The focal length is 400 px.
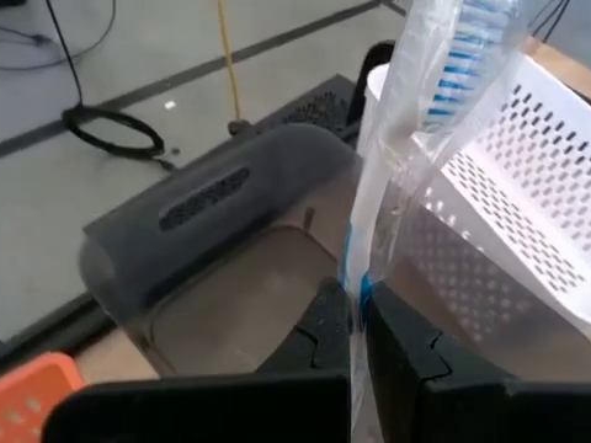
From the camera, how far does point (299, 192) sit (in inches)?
10.09

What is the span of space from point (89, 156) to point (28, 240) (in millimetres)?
337

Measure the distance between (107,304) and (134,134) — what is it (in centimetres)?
134.8

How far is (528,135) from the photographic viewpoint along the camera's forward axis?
0.978 ft

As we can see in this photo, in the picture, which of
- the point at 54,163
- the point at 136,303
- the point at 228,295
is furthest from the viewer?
the point at 54,163

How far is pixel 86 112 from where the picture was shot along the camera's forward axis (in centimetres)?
130.4

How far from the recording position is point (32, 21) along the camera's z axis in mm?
1734

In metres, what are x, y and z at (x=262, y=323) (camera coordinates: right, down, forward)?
(-0.019, 0.059, 0.232)

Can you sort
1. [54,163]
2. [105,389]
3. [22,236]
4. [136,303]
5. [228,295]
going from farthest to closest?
[54,163], [22,236], [228,295], [136,303], [105,389]

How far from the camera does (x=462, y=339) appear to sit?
22.7 cm

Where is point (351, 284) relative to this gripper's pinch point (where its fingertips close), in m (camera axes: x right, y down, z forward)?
(-0.003, -0.005, -0.011)

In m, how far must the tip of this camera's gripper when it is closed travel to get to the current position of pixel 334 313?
0.027

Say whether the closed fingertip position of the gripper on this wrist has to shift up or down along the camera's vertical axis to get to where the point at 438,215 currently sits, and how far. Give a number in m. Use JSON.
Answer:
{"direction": "up", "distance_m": 0.023}

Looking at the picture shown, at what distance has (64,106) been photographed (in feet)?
4.822

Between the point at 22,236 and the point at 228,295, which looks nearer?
the point at 228,295

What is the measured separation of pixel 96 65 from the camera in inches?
63.38

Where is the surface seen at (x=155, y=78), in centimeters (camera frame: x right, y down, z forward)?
(-54.8, -56.4, 160.6)

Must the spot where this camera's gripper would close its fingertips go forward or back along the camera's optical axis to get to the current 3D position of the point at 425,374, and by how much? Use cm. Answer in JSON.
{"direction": "back", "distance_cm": 4.9}

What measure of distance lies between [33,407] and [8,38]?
6.506 feet

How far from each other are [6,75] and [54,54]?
0.195 m

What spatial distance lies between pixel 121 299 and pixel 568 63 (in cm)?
53.5

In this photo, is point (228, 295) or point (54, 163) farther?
point (54, 163)

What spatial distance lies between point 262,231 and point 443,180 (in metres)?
0.119

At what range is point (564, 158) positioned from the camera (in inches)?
10.98

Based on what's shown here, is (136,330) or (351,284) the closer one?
(351,284)

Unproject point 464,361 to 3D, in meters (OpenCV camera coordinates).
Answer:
(0.027, 0.023, 0.062)

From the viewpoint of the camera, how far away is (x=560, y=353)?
169mm
